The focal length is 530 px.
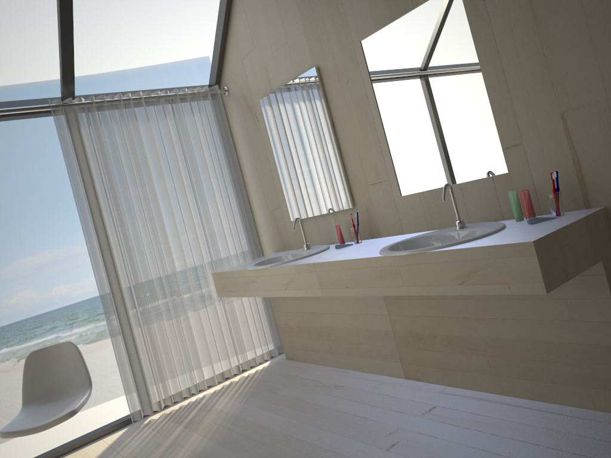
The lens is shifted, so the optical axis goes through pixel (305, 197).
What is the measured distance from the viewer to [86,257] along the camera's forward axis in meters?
12.7

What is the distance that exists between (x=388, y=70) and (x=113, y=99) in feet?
6.14

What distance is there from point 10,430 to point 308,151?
2.17 meters

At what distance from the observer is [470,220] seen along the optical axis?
2.52 metres

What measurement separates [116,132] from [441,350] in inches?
96.4

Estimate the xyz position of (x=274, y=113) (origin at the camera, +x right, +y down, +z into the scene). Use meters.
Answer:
(-0.21, -0.57, 3.56)

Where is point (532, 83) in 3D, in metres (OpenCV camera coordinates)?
(0.92, -0.46, 2.15)

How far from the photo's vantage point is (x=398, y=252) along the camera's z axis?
2.17 m

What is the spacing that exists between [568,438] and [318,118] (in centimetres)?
206

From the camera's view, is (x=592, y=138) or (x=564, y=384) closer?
(x=592, y=138)

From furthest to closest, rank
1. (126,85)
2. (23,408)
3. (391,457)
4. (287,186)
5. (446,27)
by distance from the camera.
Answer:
(126,85) > (287,186) > (23,408) > (446,27) > (391,457)

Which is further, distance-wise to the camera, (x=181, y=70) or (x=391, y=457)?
(x=181, y=70)

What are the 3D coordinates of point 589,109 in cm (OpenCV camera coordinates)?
(107, -33, 200)

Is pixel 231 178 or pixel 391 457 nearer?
pixel 391 457

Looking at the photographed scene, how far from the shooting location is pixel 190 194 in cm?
374

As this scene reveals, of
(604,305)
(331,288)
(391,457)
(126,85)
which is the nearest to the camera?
(604,305)

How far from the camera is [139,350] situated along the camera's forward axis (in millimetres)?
3393

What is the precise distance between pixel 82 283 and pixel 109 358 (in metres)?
1.92

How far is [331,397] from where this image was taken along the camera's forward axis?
2923mm

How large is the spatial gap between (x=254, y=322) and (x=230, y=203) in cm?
89

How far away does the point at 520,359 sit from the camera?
7.54 feet

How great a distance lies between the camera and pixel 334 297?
326 centimetres

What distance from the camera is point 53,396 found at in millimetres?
2856
